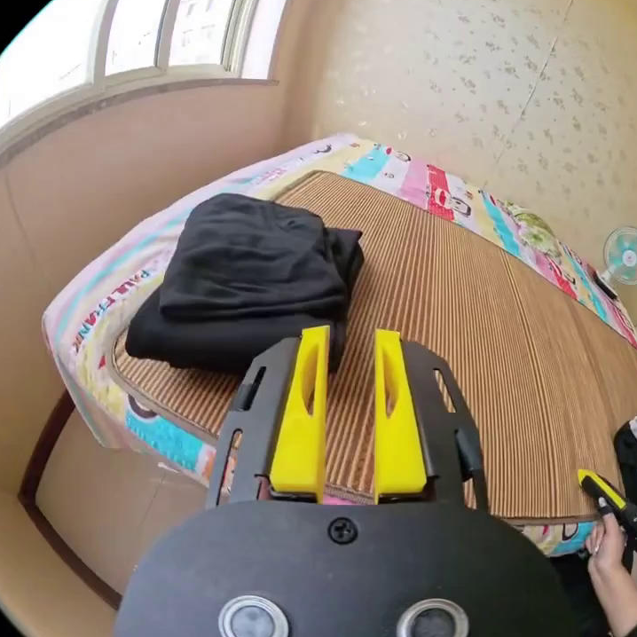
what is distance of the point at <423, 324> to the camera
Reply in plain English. Somewhere near 0.469 meters.
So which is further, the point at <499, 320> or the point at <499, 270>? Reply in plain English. It would be the point at <499, 270>.
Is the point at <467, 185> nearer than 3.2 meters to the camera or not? yes
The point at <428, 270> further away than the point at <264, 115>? no
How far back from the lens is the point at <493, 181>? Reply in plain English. That's 1.258 meters.
